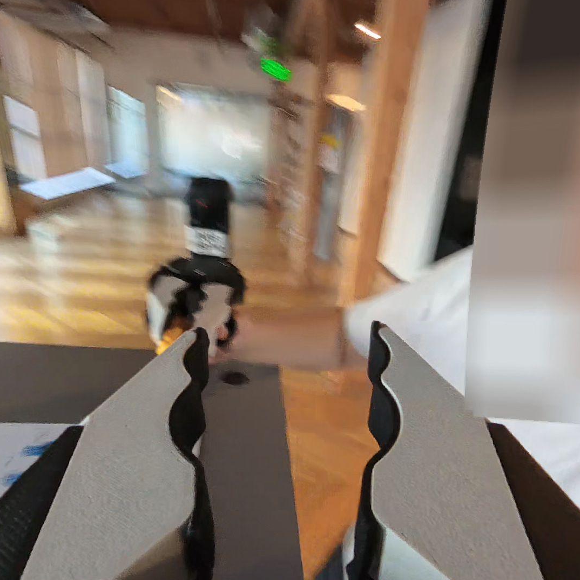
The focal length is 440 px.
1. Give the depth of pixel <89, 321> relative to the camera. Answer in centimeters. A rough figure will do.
359 centimeters.
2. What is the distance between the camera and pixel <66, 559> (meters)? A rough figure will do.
0.06 meters.
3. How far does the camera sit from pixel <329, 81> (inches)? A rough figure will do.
175 inches.
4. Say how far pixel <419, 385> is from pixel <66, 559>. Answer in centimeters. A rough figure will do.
8 centimeters.
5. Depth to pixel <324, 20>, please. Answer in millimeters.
4317 millimeters.
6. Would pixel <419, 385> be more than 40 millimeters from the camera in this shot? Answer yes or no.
Yes.
